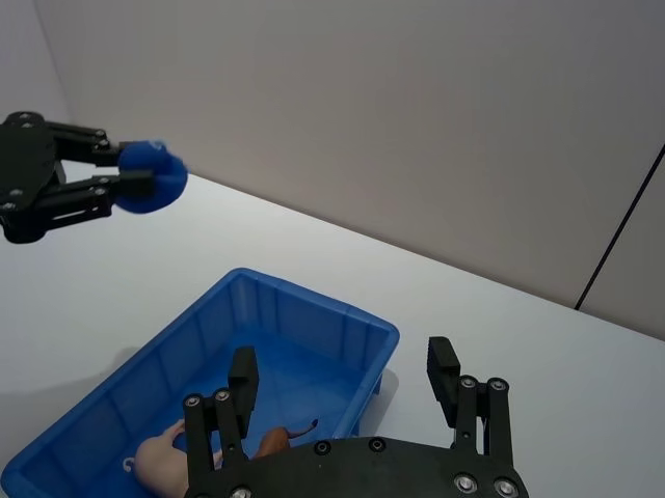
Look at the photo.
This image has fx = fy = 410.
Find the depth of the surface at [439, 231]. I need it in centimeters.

It's 53.5 centimeters away.

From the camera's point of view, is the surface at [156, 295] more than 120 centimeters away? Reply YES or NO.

NO.

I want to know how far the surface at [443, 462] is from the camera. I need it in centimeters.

Maybe 10.6 centimeters.

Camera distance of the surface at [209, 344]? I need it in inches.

The surface at [209, 344] sits about 15.5 inches away.

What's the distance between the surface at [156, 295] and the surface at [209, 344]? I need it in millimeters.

Close to 133 millimeters.

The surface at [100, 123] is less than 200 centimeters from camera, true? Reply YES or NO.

YES.

